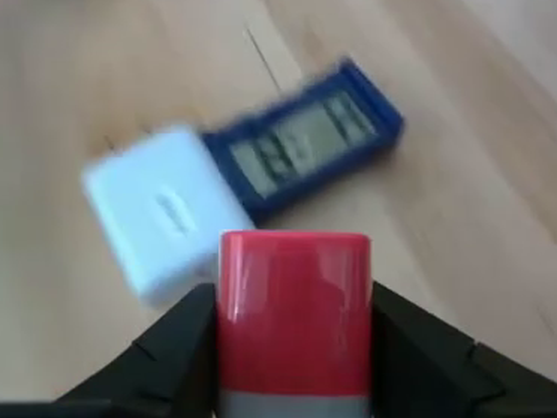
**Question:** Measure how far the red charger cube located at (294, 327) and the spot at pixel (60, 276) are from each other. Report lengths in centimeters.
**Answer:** They're about 10.7 centimeters apart.

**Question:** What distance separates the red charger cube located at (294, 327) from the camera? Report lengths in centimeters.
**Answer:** Estimated at 7.9 centimeters.

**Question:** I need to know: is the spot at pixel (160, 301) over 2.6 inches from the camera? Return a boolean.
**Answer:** True

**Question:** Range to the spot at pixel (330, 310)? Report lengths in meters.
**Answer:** Somewhere near 0.079 meters.

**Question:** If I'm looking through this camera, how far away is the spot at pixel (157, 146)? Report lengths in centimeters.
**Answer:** Somewhere near 14.5 centimeters.

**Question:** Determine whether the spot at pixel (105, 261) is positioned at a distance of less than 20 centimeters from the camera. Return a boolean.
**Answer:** True

